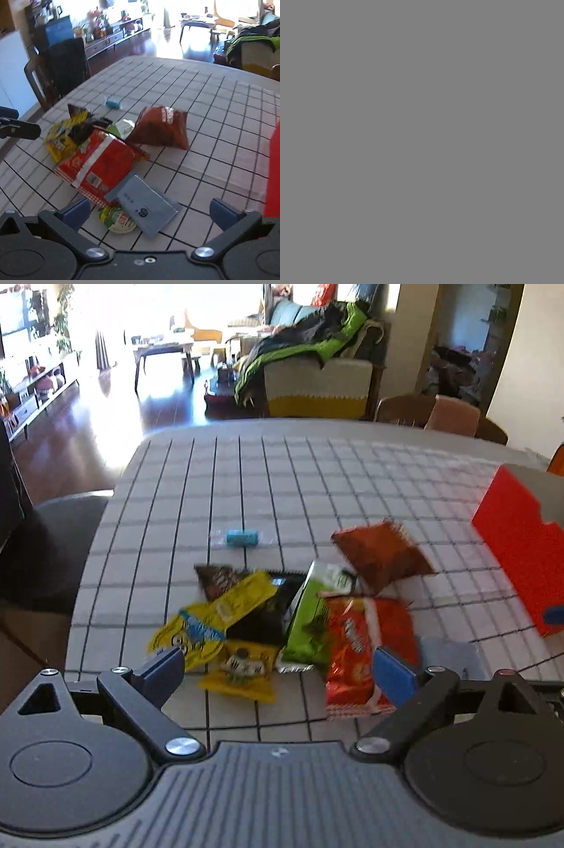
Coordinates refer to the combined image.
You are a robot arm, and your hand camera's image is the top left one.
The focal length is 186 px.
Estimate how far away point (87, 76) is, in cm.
111.5
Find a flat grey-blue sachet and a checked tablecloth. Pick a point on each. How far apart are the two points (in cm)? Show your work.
Flat grey-blue sachet: pixel (147, 206), depth ≈ 22.5 cm
Checked tablecloth: pixel (217, 116), depth ≈ 35.1 cm
Gap across the image ≈ 19.8 cm
Depth gap = 35.1 - 22.5 = 12.6 cm
Straight-line distance = √(gap across the image² + depth gap²) = √(19.8² + 12.6²) = 23.5 cm
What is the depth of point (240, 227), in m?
0.070
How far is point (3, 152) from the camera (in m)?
1.430
